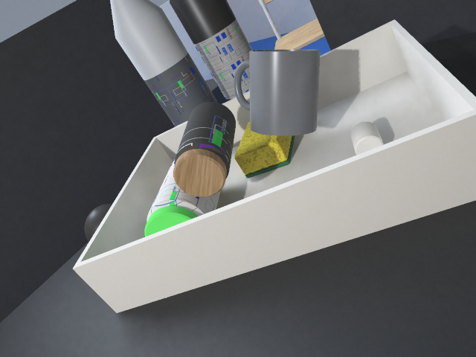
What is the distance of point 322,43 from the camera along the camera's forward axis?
3771 millimetres

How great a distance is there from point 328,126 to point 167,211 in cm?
25.6

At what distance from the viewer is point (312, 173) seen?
0.329 metres

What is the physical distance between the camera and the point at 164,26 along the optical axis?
0.624 m

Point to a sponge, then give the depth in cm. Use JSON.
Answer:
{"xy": [262, 152], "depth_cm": 51.2}

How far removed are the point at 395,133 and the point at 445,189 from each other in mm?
144

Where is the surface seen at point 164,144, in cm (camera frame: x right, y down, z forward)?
(-12.2, -5.6, 66.4)

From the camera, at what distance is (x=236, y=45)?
0.694 meters

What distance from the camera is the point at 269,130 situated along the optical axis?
1.535 feet

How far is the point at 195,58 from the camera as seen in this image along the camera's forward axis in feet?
11.733

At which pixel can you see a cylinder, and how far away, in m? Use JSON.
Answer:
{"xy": [365, 137], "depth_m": 0.417}

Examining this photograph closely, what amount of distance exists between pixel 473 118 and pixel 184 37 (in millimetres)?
3482

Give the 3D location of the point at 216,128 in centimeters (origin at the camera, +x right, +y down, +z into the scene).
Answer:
(-2.5, -5.7, 45.3)

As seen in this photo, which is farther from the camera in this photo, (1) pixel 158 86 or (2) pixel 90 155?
(2) pixel 90 155

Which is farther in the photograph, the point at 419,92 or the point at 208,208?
the point at 419,92

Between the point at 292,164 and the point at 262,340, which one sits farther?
the point at 292,164

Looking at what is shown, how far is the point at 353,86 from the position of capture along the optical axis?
57.8 cm

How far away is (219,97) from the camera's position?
7.786 ft

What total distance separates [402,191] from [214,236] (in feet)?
0.551
